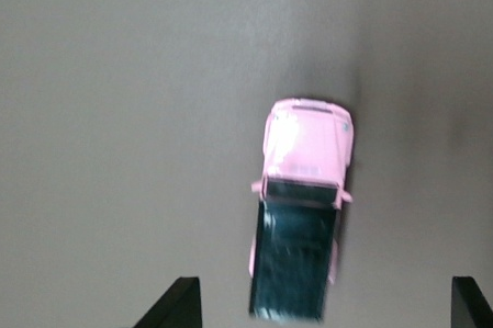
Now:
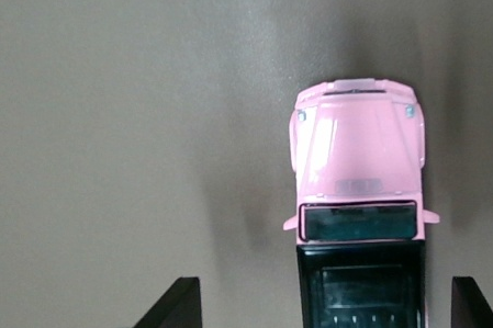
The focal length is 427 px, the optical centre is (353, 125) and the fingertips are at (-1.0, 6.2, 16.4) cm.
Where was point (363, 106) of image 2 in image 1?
[316, 120]
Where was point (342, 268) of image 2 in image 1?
[285, 218]
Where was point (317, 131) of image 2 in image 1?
[285, 130]
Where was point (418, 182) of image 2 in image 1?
[343, 173]
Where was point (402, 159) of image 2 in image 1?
[334, 158]
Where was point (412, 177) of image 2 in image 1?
[339, 169]
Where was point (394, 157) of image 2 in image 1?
[330, 155]
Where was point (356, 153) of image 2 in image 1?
[306, 148]
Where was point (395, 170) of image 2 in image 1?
[329, 164]
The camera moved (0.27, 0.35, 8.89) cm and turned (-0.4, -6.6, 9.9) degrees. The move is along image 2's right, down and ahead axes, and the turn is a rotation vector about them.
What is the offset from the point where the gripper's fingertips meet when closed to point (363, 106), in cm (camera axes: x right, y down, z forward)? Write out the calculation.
Match in image 1: (316, 120)
Lens distortion: small
Without the rotation = (316, 120) rotated by (0.4, 6.6, -9.9) degrees = (364, 119)
Disparity in y = 119 − 106 = 13 px
Pixels from centre = 119 − 125 = -6 px
Depth = (focal length × move down − pixels from centre × move ahead) ÷ disparity = (427 × 0.35 − (-6) × 8.89) ÷ 13 = (149.45 − (-53.34)) ÷ 13 = 202.79 ÷ 13 = 15.6 cm
Right of the camera = (x − centre x) × depth ÷ focal length = (363 − 353) × 15.6 ÷ 427 = 0.4 cm
Down from the camera = (y − centre y) × depth ÷ focal length = (106 − 125) × 15.6 ÷ 427 = -0.7 cm
Offset = (right, down, depth) − fingertips = (0.4, -0.7, 15.6) − (-1.0, 6.2, 16.4) = (1.4, -6.9, -0.8) cm
Would closing now pinch that exact spot? no
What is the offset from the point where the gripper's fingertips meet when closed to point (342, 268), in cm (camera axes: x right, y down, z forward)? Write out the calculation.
Match in image 1: (285, 218)
Lens distortion: small
Without the rotation = (285, 218) rotated by (0.4, 6.6, -9.9) degrees = (351, 220)
Disparity in y = 220 − 268 = -48 px
Pixels from centre = 220 − 125 = 95 px
Depth = (focal length × move down − pixels from centre × move ahead) ÷ disparity = (427 × 0.35 − 95 × 8.89) ÷ (-48) = (149.45 − 844.55) ÷ (-48) = -695.1 ÷ (-48) = 14.5 cm
Right of the camera = (x − centre x) × depth ÷ focal length = (342 − 353) × 14.5 ÷ 427 = -0.4 cm
Down from the camera = (y − centre y) × depth ÷ focal length = (268 − 125) × 14.5 ÷ 427 = 4.9 cm
Offset = (right, down, depth) − fingertips = (-0.4, 4.9, 14.5) − (-1.0, 6.2, 16.4) = (0.6, -1.3, -1.9) cm
Would closing now pinch that exact spot? maybe
